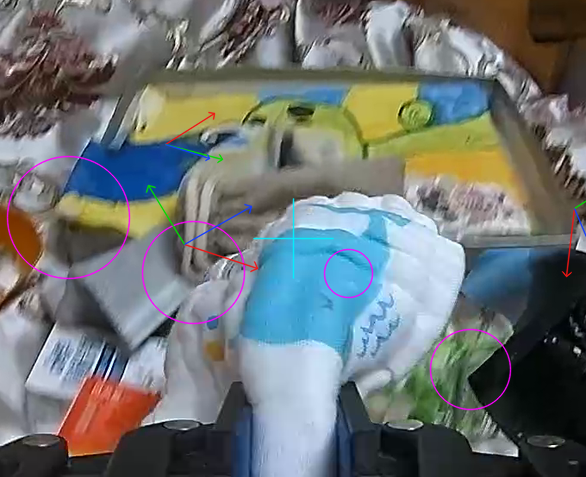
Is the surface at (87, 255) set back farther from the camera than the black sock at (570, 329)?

Yes.

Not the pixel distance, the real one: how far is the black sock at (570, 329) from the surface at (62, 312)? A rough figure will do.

Approx. 26 cm.

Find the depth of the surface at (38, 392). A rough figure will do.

Approx. 30 cm.

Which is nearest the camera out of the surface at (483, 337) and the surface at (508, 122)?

The surface at (483, 337).

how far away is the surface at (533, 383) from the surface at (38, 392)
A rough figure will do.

Approx. 23 cm.

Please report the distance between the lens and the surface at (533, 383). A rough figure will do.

Approx. 20 cm.

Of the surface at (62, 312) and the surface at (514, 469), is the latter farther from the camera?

No.

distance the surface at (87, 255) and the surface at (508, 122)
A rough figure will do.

Approx. 38 cm.

